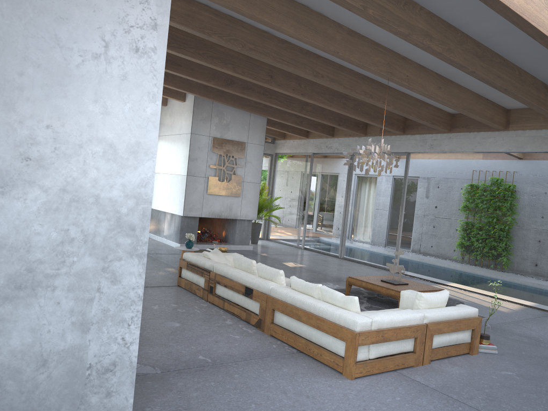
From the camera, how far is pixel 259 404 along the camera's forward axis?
11.6 feet

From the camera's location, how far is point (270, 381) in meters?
3.97

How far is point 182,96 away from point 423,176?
27.1 feet

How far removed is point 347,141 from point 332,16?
622 cm

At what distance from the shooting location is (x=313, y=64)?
760cm

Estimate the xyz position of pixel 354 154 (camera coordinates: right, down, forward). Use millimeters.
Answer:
(2064, -1307, 12196)

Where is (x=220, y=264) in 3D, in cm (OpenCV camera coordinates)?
(-71, 79, 634)

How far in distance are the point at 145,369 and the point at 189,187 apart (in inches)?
290

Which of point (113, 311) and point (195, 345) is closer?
point (113, 311)

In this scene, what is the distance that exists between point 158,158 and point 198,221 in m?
2.25

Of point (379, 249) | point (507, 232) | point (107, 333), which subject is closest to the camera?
point (107, 333)

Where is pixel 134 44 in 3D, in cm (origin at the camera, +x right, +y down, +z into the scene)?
(-57, -66, 198)

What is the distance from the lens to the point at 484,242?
13.3m

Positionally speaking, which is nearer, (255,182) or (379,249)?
(379,249)

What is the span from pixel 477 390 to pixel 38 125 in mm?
4134

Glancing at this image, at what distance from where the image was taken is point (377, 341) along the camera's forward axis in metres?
4.33

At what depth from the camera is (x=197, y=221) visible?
11.4 metres

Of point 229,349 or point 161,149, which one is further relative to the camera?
point 161,149

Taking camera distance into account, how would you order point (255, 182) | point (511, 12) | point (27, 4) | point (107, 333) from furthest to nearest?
point (255, 182), point (511, 12), point (107, 333), point (27, 4)

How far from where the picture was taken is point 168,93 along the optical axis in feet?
36.3

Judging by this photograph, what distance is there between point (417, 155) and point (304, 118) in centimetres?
551

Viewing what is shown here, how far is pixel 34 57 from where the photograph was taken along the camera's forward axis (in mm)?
1769

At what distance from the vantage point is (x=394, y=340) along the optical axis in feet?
14.7
